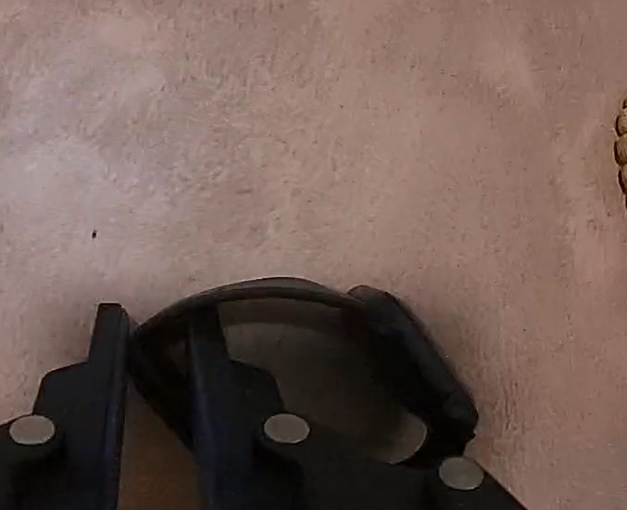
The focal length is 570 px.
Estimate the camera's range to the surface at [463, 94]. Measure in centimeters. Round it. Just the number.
16
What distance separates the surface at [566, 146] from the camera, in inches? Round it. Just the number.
7
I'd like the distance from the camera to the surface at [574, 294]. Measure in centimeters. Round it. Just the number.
16
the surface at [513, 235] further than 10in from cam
no
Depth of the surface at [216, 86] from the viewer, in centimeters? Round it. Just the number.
14
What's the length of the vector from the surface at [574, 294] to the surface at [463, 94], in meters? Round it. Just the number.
0.07
